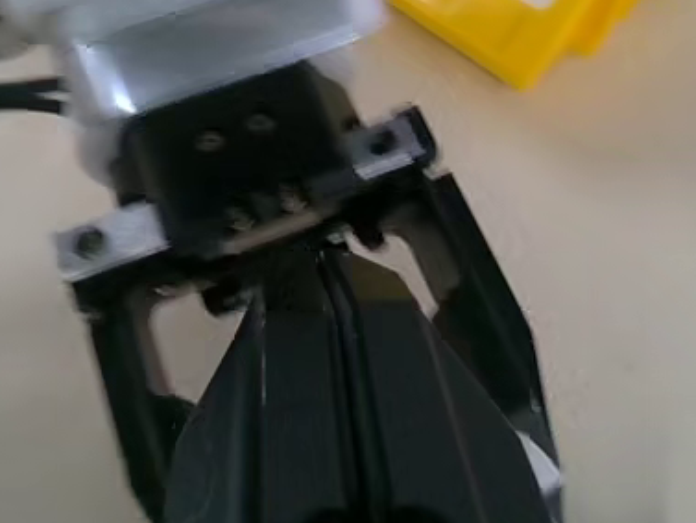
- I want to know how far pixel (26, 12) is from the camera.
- 0.088 metres.
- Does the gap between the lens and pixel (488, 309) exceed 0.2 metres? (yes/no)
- No.
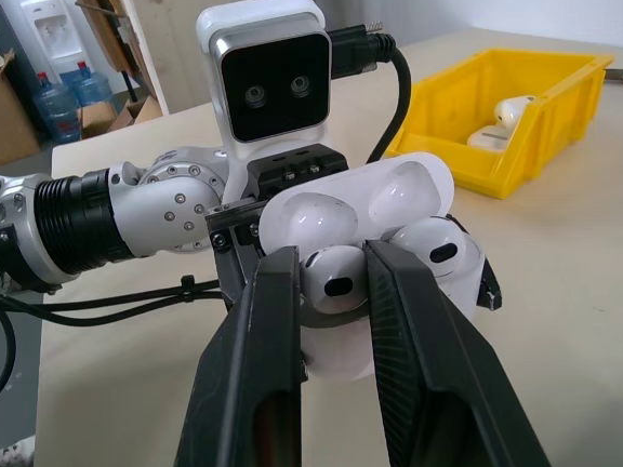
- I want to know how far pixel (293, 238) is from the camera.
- 0.104 metres.
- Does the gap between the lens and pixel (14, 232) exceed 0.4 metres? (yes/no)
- No.
